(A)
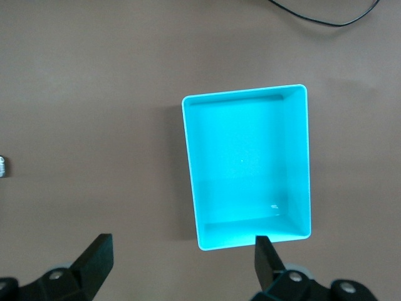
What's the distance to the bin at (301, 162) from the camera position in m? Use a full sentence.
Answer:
The estimated depth of the bin at (301, 162) from the camera is 0.52 m.
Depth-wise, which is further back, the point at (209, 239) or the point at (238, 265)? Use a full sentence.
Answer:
Of the point at (209, 239) and the point at (238, 265), the one farther from the camera is the point at (238, 265).
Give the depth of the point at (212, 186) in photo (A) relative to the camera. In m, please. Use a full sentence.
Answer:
The camera depth at the point at (212, 186) in photo (A) is 0.59 m.
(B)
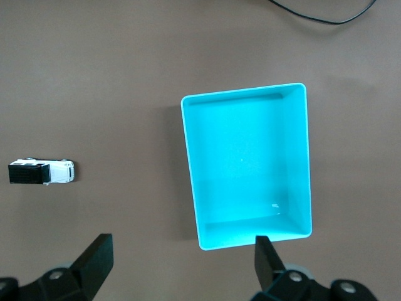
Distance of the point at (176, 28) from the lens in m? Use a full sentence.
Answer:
The distance between the lens and the point at (176, 28) is 0.53 m.
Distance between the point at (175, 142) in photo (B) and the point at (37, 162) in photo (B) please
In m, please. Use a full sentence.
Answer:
The estimated distance from the point at (37, 162) in photo (B) to the point at (175, 142) in photo (B) is 0.31 m.
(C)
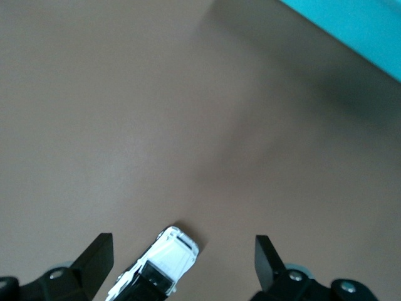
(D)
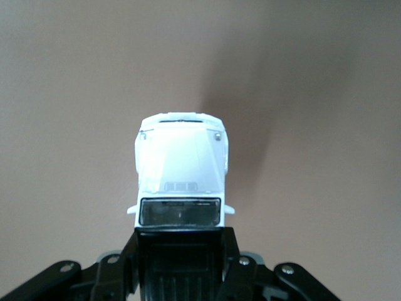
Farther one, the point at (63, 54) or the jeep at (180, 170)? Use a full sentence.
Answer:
Looking at the point at (63, 54) and the jeep at (180, 170), the one further back is the point at (63, 54).
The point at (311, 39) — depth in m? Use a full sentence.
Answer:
The point at (311, 39) lies at roughly 0.25 m from the camera.
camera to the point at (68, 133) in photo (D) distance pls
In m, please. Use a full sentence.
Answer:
Measured from the camera, the point at (68, 133) in photo (D) is 0.28 m away.
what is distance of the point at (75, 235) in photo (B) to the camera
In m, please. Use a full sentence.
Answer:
In camera coordinates, the point at (75, 235) in photo (B) has a depth of 0.60 m.
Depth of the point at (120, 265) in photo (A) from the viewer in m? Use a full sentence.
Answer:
Seen from the camera, the point at (120, 265) in photo (A) lies at a depth of 0.62 m.
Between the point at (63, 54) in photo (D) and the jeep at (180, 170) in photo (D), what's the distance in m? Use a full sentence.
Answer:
From the point at (63, 54) in photo (D) to the jeep at (180, 170) in photo (D) it is 0.22 m.
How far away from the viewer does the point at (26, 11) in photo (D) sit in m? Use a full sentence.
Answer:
The point at (26, 11) in photo (D) sits 0.26 m from the camera.
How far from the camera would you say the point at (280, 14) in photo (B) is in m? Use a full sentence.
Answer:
The camera sees the point at (280, 14) in photo (B) at a depth of 0.54 m.
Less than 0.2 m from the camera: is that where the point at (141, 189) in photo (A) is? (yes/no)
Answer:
No.
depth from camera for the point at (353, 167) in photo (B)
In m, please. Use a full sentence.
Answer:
The camera is separated from the point at (353, 167) in photo (B) by 0.60 m.
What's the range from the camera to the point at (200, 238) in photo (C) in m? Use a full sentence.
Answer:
The depth of the point at (200, 238) in photo (C) is 0.30 m.
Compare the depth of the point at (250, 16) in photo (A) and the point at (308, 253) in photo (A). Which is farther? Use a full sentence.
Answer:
Of the pair the point at (250, 16) in photo (A) and the point at (308, 253) in photo (A), the one farther out is the point at (308, 253) in photo (A).
